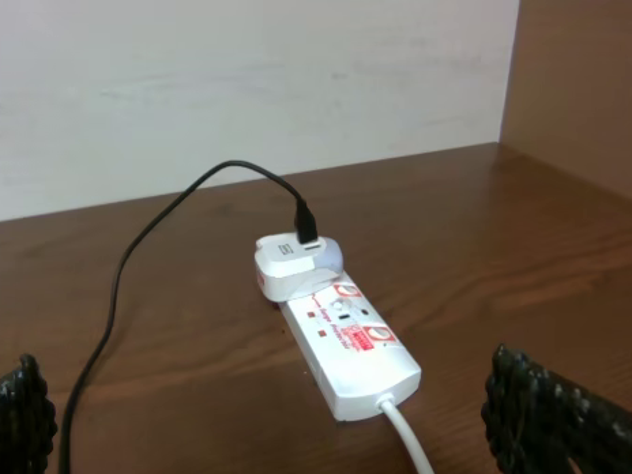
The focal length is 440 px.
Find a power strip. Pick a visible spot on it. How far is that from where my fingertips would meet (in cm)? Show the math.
Where the fingertips would meet: at (257, 405), depth ~ 9.5 cm
Power strip: at (364, 367), depth ~ 28.6 cm
Ahead = object depth - fingertip depth = 28.6 - 9.5 = 19.1 cm
Right of the fingertips ~ 6.9 cm
Down from the fingertips ~ 4.6 cm
Straight-line distance = sqrt(ahead**2 + right**2 + down**2) = sqrt(19.1**2 + 6.9**2 + 4.6**2) = 20.8 cm
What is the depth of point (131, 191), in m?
0.606
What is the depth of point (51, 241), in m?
0.525
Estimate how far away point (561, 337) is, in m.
0.329
